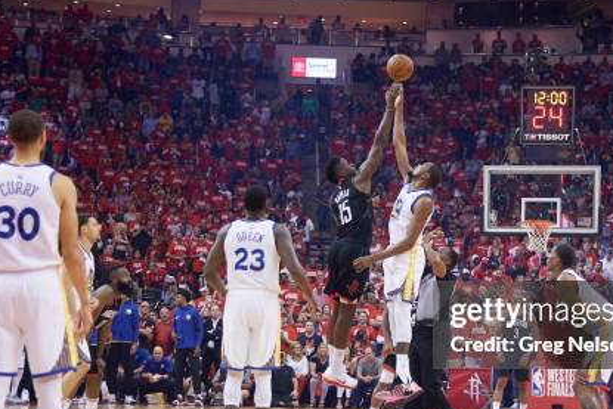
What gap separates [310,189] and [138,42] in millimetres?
7326

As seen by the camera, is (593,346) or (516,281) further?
(516,281)

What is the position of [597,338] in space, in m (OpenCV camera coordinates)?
(2.77, 1.28, 11.37)

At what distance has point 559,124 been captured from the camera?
23610 millimetres

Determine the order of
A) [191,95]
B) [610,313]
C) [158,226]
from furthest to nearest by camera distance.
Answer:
[191,95]
[158,226]
[610,313]

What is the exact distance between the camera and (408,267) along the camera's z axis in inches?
475

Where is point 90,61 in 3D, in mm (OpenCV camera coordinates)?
(-6032, -4009, 34070)

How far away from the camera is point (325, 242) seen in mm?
29320

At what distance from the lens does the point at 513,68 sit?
3590 cm

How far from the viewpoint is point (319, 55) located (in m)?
37.2

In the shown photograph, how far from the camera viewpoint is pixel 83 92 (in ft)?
107

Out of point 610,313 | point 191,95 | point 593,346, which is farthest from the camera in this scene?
point 191,95

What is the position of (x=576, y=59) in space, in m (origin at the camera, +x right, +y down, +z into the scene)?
(8.26, -4.43, 36.64)

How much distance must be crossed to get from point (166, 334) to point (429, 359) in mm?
9552

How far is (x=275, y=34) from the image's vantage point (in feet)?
125

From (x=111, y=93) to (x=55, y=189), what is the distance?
26.6 meters

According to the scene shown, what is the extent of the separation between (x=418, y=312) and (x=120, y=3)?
3266 cm

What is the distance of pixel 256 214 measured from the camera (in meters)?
10.2

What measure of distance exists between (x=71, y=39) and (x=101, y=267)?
1381 cm

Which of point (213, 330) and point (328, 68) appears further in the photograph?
point (328, 68)

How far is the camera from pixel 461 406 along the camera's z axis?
63.3 feet

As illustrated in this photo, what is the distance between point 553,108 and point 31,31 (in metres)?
16.6

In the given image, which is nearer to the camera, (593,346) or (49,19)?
(593,346)
